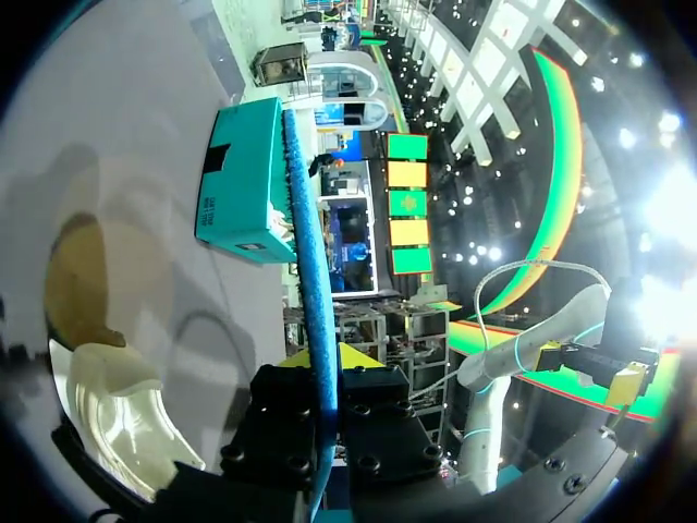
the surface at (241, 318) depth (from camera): 1.7 ft
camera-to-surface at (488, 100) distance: 12.7 ft
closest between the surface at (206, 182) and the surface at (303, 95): the surface at (206, 182)
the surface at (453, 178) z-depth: 21.8 ft
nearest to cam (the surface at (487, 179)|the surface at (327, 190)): the surface at (487, 179)
